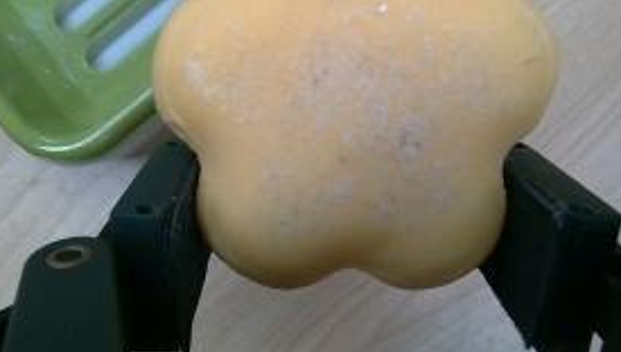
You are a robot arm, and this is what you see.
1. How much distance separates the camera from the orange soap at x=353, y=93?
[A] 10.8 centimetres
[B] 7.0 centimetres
B
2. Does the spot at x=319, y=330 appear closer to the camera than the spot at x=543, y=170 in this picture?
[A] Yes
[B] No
B
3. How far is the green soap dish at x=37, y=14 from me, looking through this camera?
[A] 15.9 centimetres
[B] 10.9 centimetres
A
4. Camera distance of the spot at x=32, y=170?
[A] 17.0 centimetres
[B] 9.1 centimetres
A
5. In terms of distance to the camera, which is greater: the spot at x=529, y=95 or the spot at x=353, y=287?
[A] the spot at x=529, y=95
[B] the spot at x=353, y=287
B
